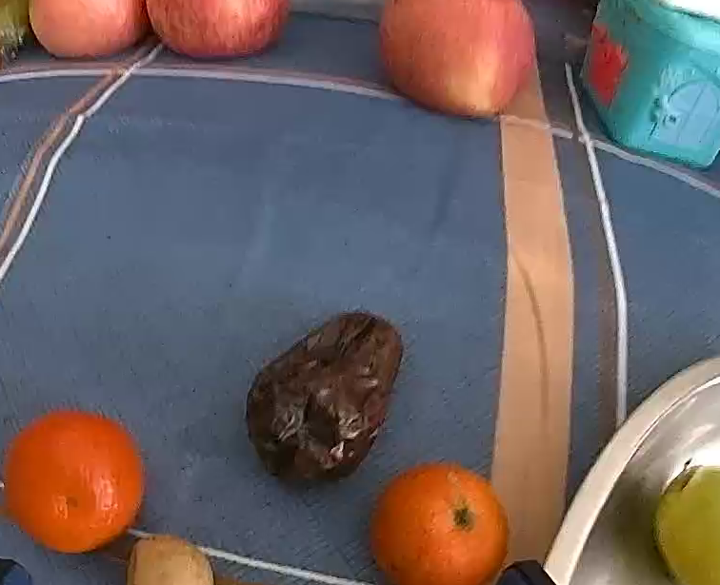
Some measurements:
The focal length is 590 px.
**Question:** Which one is farther, camera-wise: the spot at x=150, y=496 or the small brown fruit at x=170, y=584?
**Answer:** the spot at x=150, y=496

**Question:** i need the depth for the teal toy box at x=677, y=77
Answer in mm.
**Answer:** approximately 238 millimetres

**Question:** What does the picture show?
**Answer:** An assortment of fruit on a striped blue cloth, with a teal container and part of a metal bowl at the edges.

**Question:** Give the depth of the spot at x=89, y=126 relative to the camera. Answer in mm.
**Answer:** approximately 249 millimetres

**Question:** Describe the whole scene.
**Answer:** Several fruits are spread out on a blue cloth with white and tan stripes, including a dark, shriveled one in the middle and bright orange ones nearer the camera. Reddish fruits that look like apples sit along the far side, near a teal container. A metal bowl holding a yellow-green fruit is partly visible at the lower right.

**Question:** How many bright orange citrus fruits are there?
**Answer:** Two

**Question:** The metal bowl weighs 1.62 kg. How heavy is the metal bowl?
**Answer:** 1.62 kg

